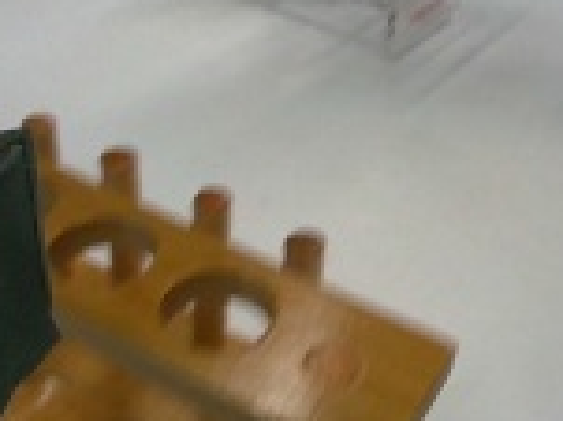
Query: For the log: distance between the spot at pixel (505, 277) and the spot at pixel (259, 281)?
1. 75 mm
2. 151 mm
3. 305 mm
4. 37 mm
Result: 2
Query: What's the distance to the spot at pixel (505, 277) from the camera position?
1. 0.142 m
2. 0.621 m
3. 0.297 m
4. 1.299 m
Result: 3
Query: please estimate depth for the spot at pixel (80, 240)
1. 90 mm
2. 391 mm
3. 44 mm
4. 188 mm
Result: 4
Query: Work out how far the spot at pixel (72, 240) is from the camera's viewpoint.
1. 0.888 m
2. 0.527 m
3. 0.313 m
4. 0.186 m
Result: 4
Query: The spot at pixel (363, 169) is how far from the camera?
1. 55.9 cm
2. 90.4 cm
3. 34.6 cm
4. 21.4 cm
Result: 3
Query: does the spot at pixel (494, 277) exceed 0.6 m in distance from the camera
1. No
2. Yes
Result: 1
